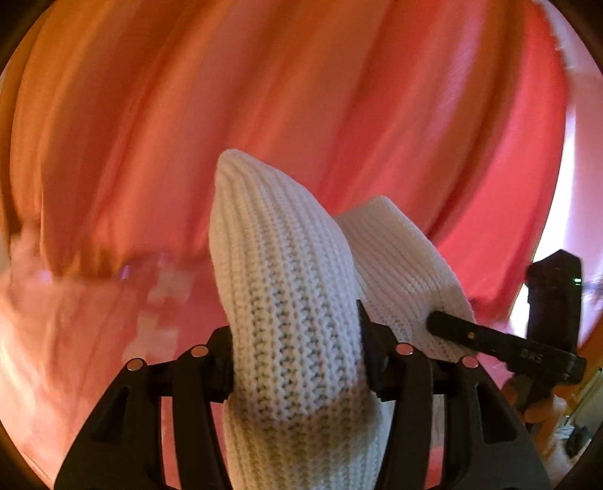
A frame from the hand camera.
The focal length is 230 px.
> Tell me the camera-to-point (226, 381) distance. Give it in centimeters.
7.3
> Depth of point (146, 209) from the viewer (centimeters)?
34.0
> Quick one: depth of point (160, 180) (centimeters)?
32.3
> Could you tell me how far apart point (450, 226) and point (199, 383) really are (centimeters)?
79.4
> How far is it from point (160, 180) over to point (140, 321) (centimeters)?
26.2
